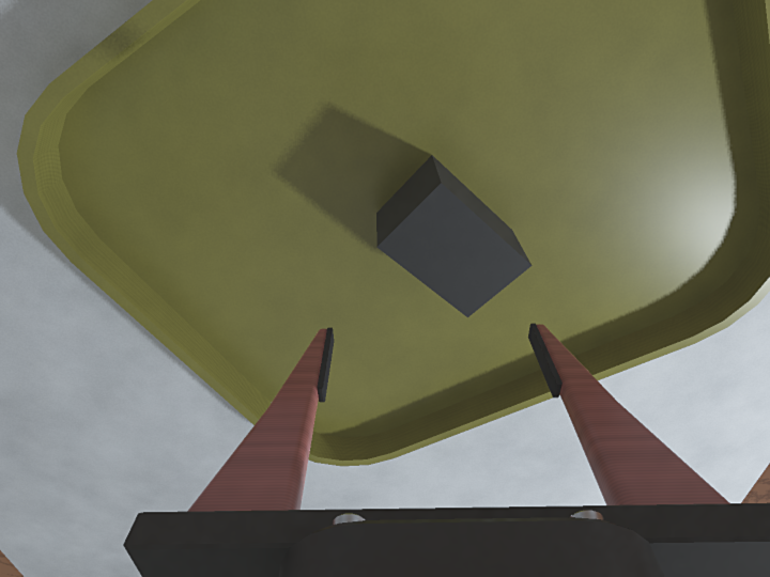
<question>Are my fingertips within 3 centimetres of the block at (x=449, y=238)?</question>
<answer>No</answer>
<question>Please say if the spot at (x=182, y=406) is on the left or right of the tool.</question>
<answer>Left</answer>
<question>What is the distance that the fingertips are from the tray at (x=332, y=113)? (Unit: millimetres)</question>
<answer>Approximately 104 millimetres</answer>
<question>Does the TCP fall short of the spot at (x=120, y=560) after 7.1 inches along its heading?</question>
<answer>No</answer>
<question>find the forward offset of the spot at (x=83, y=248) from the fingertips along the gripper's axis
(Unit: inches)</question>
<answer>Approximately 3.1 inches</answer>
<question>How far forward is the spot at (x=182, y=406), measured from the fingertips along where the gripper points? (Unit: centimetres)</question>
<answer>Approximately 9.6 centimetres</answer>
